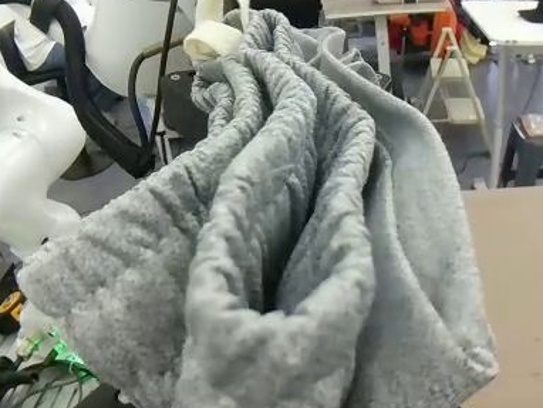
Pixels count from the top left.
- As seen in the photo, which lies farther from the camera: the surface at (208, 360) or the surface at (542, 61)?
(A) the surface at (208, 360)
(B) the surface at (542, 61)
- B
- How far is the surface at (475, 56) from me, looking through this camera?
(A) 3415 millimetres
(B) 8137 millimetres
(C) 12559 millimetres
(D) 5272 millimetres
- A
- What's the straight distance from the surface at (29, 147) over to the surface at (405, 9)?
(A) 3495 millimetres
(B) 1684 millimetres
- B
- Tell me if the surface at (141, 262) is nearer to the camera than 180 millimetres.
(A) Yes
(B) No
- A
